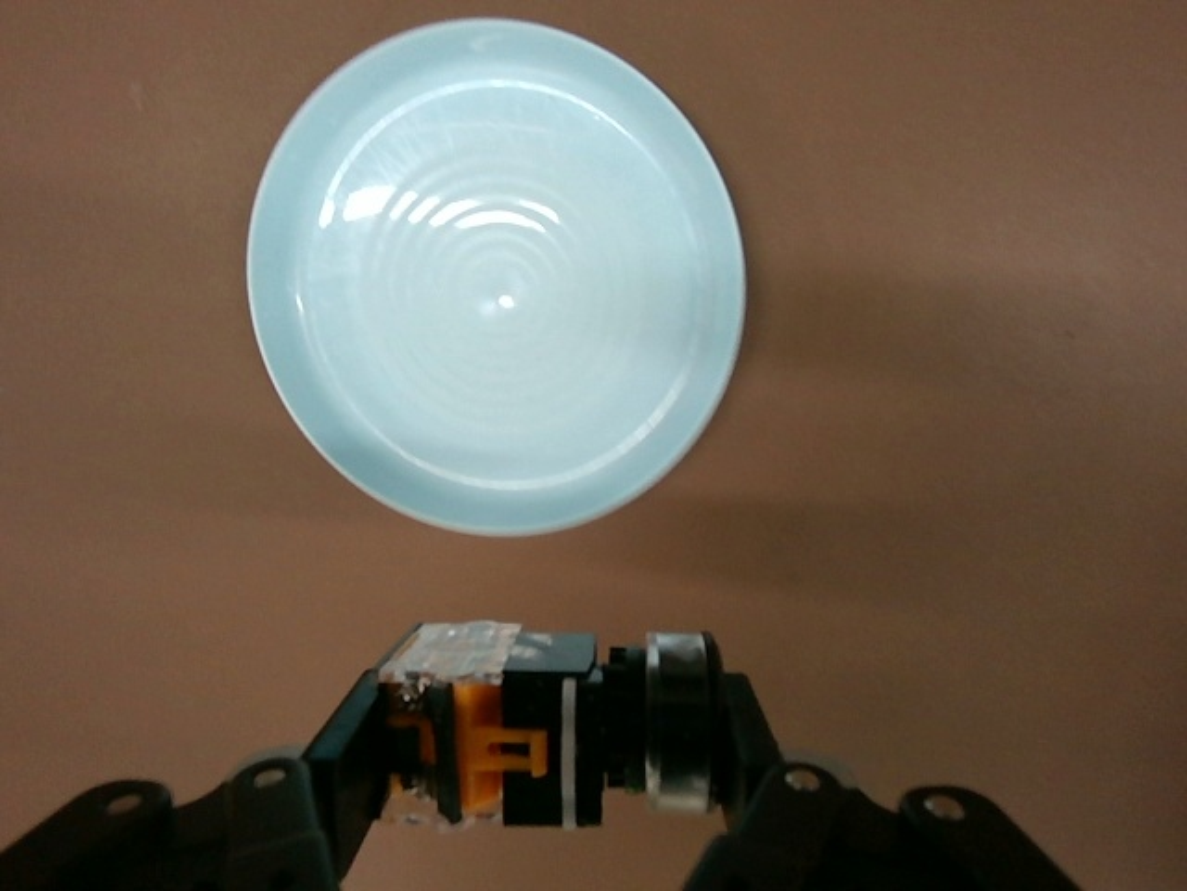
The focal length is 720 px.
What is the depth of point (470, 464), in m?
0.293
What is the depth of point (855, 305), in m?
0.275
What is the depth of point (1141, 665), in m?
0.307
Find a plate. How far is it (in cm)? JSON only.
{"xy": [496, 286], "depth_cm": 27.5}
